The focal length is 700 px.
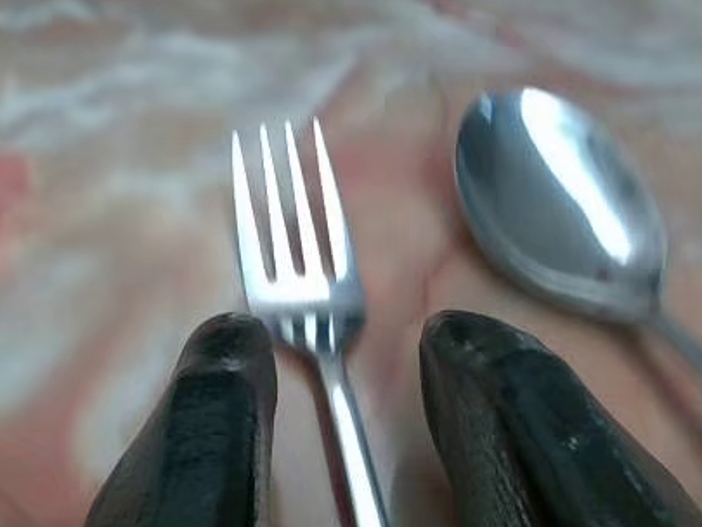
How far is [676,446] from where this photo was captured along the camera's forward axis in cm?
12.6

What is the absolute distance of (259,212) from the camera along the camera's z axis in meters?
0.156

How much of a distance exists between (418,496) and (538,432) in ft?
0.140

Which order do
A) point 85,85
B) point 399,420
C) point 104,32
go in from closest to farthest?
point 399,420 → point 85,85 → point 104,32

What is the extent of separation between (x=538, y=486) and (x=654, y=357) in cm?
8.7

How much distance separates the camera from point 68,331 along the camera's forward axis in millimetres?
131

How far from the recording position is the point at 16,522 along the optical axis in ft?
0.334

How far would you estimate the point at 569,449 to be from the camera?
0.067m

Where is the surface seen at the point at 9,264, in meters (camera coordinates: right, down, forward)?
(-0.075, 0.000, 0.145)

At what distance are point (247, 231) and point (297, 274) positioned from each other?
0.015 m

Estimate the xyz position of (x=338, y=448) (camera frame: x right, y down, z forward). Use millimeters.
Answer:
(-2, 30, 111)

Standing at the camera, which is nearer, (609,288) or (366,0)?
(609,288)

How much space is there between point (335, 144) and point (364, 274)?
0.176 ft

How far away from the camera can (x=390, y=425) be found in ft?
0.370

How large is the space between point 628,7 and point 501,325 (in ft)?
0.712

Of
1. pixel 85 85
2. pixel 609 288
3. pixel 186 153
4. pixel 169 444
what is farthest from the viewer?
pixel 85 85

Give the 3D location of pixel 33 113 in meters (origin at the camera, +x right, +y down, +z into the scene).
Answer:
(-0.092, -0.044, 0.194)

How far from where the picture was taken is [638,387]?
13.2 centimetres

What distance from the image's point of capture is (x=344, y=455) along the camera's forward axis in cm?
11.0

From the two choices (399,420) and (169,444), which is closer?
(169,444)

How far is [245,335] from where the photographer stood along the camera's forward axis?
0.298ft

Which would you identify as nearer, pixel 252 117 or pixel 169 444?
pixel 169 444

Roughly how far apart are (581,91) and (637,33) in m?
0.051
